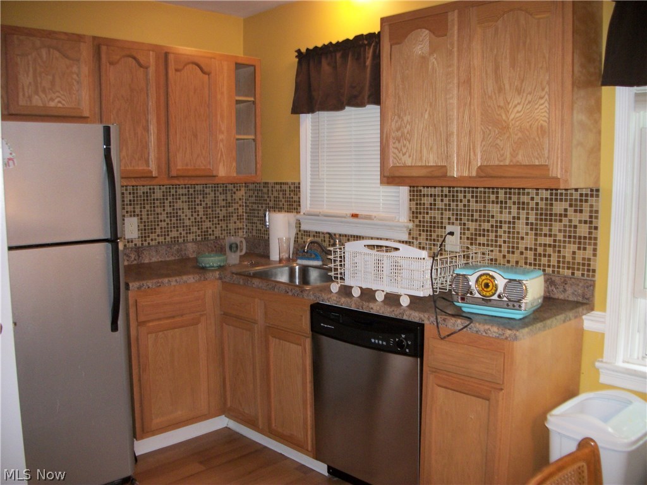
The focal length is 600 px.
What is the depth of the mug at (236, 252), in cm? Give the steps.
Edges: (235, 236), (235, 264)
Actual size ≈ 16.2 cm
Size in pixels = 264 − 236 = 28 px
Distance from the camera = focal length × actual size ÷ size in pixels = 600 × 16.2 ÷ 28 = 347.1 cm
